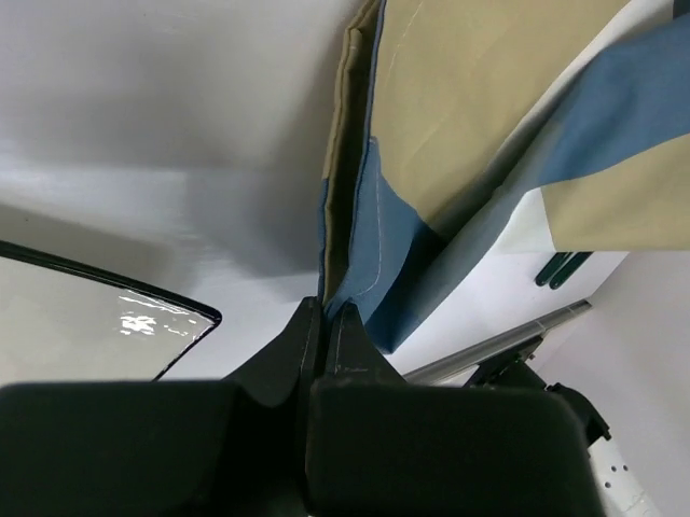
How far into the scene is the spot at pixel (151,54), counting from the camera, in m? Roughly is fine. approx. 0.12 meters
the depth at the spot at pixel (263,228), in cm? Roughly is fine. approx. 19 centimeters
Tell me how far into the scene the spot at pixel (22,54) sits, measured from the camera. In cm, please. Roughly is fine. approx. 10 centimeters
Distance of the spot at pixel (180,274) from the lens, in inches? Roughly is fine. approx. 7 inches
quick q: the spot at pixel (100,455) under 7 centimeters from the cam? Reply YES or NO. YES
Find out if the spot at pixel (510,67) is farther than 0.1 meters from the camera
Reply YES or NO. YES
